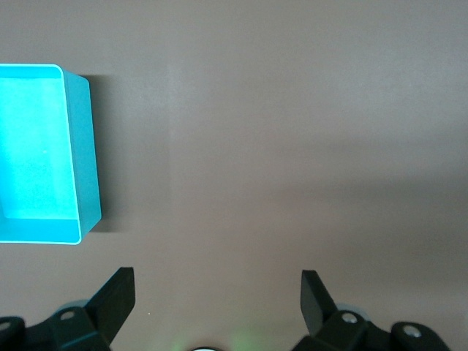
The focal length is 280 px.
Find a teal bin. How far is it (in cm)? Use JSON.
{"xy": [49, 189], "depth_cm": 61.5}
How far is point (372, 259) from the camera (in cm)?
63.2
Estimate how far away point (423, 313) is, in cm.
65.8
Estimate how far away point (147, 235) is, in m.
0.63
